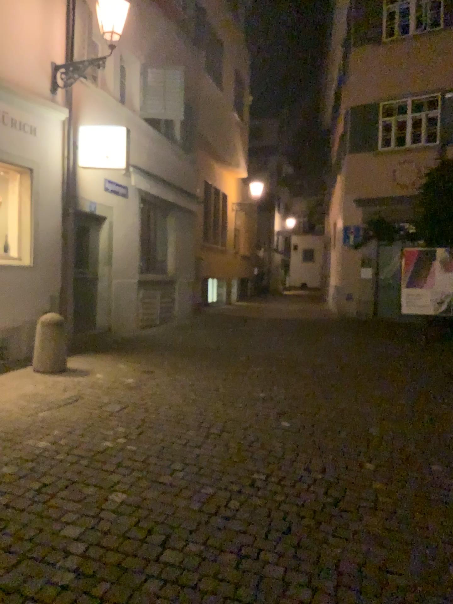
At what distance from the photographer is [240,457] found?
3834 mm

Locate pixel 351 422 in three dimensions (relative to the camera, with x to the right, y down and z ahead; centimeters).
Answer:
(121, 122, 490)

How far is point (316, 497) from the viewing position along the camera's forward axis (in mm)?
3293

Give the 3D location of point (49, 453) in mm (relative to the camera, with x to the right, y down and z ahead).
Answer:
(-1257, 1126, 3652)

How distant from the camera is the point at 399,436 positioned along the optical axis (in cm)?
461

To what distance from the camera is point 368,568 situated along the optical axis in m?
2.59

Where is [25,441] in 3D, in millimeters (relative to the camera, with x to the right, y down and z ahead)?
(-1499, 1095, 3840)

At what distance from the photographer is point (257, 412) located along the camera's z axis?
496 centimetres

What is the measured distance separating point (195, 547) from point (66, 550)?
65 centimetres

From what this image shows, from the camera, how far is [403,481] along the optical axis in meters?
3.68

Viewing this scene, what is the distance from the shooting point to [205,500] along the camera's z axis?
3131 millimetres

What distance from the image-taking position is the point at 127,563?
2459 millimetres

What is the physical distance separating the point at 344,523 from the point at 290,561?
1.83 ft

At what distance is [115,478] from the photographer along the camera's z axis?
3320 mm
